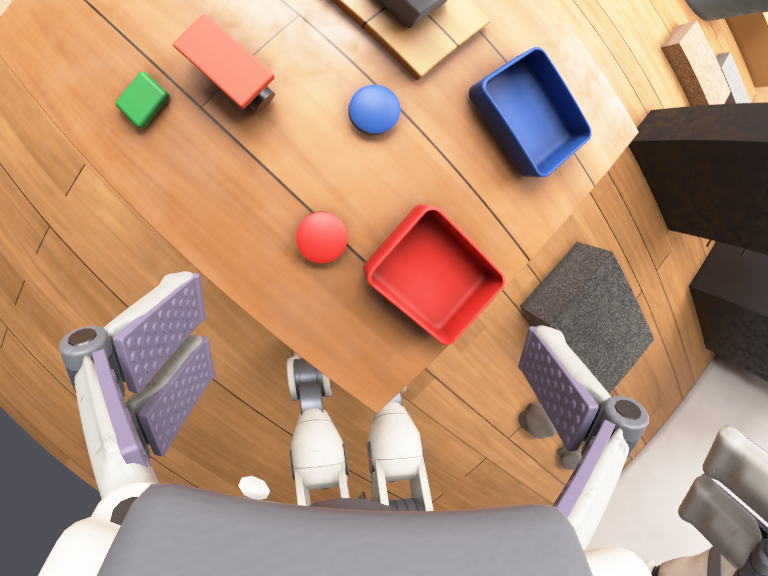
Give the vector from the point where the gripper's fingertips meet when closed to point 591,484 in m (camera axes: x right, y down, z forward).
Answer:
(0.051, 0.023, -0.070)

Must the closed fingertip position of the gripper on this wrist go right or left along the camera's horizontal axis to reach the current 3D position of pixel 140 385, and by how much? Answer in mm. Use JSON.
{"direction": "left", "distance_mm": 60}

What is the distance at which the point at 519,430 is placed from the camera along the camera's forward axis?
1.466 meters

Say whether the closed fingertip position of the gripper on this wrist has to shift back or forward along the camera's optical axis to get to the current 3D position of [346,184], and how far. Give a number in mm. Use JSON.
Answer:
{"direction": "forward", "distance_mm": 179}

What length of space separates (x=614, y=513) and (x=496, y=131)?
2.390 m

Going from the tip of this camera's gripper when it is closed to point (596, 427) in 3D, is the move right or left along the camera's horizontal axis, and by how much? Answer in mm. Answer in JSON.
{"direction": "right", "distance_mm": 67}

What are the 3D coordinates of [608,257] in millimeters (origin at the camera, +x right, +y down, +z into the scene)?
(751, -102, 1075)

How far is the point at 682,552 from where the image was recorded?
113.3cm

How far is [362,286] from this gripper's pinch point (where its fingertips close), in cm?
20.9

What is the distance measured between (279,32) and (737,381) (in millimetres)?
2722

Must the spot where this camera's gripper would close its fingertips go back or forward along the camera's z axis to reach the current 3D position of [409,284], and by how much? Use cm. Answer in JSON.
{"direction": "forward", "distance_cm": 21.2}

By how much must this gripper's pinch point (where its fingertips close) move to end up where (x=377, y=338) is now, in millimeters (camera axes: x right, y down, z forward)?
(1, 30, 224)

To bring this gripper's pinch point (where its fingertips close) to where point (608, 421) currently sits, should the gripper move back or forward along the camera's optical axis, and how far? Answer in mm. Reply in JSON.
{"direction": "back", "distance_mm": 51}

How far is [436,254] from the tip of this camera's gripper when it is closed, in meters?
0.222

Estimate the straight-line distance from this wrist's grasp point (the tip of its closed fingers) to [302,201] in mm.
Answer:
209

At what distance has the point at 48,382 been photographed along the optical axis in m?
1.013

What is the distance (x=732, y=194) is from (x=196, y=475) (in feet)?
7.540

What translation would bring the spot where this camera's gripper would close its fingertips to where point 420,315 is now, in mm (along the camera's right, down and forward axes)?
(42, 8, 222)

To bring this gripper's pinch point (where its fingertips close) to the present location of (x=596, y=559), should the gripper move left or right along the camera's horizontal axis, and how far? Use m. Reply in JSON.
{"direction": "right", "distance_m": 0.034}

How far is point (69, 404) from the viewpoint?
1.055m
